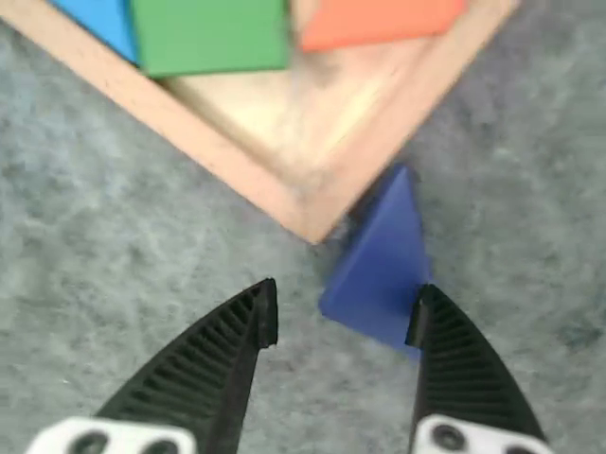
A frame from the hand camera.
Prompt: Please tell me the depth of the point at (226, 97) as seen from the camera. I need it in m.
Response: 0.116 metres

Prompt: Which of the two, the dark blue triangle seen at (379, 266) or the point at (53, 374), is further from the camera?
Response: the point at (53, 374)

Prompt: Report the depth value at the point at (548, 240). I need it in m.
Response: 0.129 metres

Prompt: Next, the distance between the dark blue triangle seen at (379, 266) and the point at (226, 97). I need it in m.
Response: 0.062 metres

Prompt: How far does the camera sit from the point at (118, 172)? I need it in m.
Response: 0.124 metres

